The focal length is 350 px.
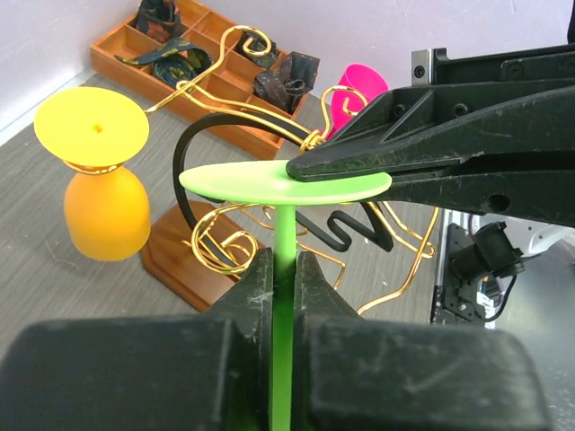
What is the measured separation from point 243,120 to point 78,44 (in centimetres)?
44.6

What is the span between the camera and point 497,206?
0.136 metres

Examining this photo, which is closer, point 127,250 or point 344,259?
point 127,250

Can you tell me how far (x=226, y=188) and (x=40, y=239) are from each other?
0.439 meters

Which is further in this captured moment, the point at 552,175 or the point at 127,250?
the point at 127,250

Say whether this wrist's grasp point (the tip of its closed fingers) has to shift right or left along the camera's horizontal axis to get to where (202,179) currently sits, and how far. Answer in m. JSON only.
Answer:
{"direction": "left", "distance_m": 0.028}

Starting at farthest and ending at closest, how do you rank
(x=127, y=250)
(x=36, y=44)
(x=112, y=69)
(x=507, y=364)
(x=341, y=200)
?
(x=112, y=69)
(x=36, y=44)
(x=127, y=250)
(x=341, y=200)
(x=507, y=364)

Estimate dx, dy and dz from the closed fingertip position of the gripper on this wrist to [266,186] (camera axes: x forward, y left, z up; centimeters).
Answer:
(-2.5, 0.5, 2.8)

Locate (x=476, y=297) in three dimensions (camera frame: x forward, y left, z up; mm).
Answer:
(647, -350, -150)

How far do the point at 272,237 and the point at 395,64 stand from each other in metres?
0.467

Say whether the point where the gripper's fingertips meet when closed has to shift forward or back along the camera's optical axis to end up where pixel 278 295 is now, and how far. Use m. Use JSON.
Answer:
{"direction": "back", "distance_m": 0.026}

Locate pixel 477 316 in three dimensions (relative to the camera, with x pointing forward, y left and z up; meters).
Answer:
(0.623, -0.339, -0.178)

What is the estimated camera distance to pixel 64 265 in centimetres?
43.7

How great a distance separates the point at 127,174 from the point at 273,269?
0.831ft

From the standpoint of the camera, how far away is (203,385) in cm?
3.1

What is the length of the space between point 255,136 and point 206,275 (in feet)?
0.827

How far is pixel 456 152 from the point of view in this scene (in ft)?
0.424

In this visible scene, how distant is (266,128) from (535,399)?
0.282m

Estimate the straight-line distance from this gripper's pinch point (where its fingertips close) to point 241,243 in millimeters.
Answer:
386

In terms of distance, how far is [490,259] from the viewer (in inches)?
22.86

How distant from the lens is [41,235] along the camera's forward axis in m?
0.444

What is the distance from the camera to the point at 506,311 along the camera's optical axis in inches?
26.71

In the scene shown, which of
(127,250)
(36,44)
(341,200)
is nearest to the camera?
(341,200)

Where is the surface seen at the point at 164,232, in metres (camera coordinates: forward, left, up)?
(0.495, 0.173, -0.021)

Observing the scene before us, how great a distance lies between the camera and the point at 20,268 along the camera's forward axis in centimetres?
41.8

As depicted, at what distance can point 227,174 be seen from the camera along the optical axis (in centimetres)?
13.2

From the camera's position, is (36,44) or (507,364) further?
(36,44)
